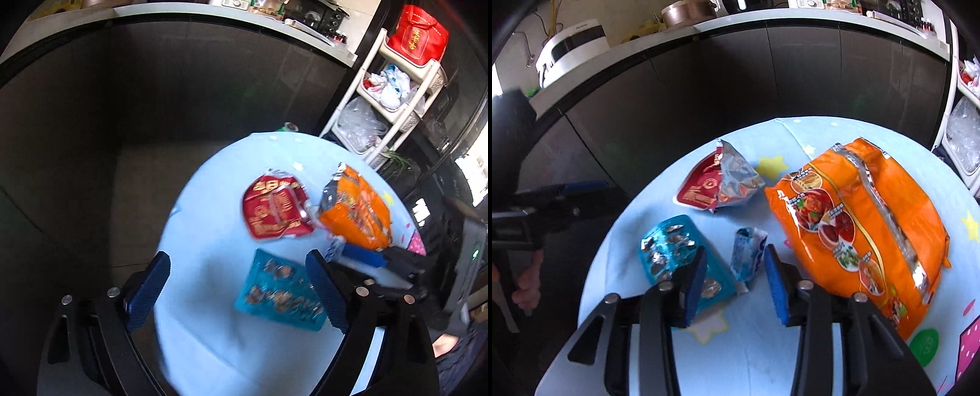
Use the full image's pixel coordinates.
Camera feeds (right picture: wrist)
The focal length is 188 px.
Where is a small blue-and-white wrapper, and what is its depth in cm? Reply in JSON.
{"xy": [747, 256], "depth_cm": 12.0}
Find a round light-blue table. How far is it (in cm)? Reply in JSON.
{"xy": [742, 360], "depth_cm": 9.9}
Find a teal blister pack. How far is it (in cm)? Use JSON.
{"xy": [675, 256], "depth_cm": 14.6}
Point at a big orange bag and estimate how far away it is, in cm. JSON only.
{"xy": [858, 231], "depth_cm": 10.3}
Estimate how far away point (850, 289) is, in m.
0.087
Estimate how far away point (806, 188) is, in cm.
11.9
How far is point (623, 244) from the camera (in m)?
0.182
